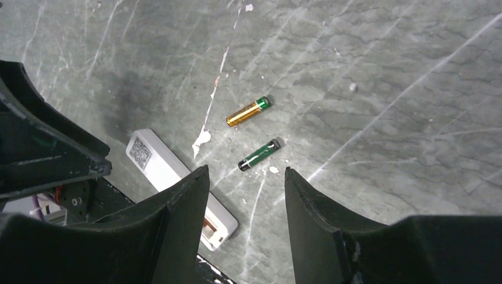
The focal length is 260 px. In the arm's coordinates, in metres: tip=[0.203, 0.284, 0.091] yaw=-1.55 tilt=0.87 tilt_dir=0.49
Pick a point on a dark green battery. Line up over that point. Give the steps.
Dark green battery: at (270, 147)
Where the gripper would land: (294, 152)
Offset right in the picture ~ -0.017 m
Offset up in the picture ~ 0.004 m
Picture right, in the arm's axes = (cos(yaw), sin(yaw)) = (cos(-1.55), sin(-1.55)) = (0.021, -1.000)
Picture up, in the arm's axes = (-sin(yaw), cos(yaw)) = (1.000, 0.021)
Move = offset right * picture right + offset up * picture up = -0.017 * (0.021, -1.000) + 0.004 * (1.000, 0.021) = (0.004, 0.017) m
Goal = tip + move = (0.203, 0.284) + (0.004, 0.017) = (0.207, 0.301) m
Length of the move = sqrt(0.004**2 + 0.017**2) = 0.017 m
Lined up before the move (within 0.02 m)? 0.017 < 0.02, so yes
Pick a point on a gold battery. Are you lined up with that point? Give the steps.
Gold battery: at (260, 105)
Where the gripper would land: (294, 152)
Offset right in the picture ~ -0.026 m
Offset up in the picture ~ 0.041 m
Picture right, in the arm's axes = (cos(yaw), sin(yaw)) = (cos(-1.55), sin(-1.55)) = (0.021, -1.000)
Picture up, in the arm's axes = (-sin(yaw), cos(yaw)) = (1.000, 0.021)
Move = offset right * picture right + offset up * picture up = -0.026 * (0.021, -1.000) + 0.041 * (1.000, 0.021) = (0.040, 0.027) m
Goal = tip + move = (0.203, 0.284) + (0.040, 0.027) = (0.243, 0.311) m
Length of the move = sqrt(0.040**2 + 0.027**2) = 0.048 m
Lined up (within 0.02 m)? 0.048 >= 0.02, so no
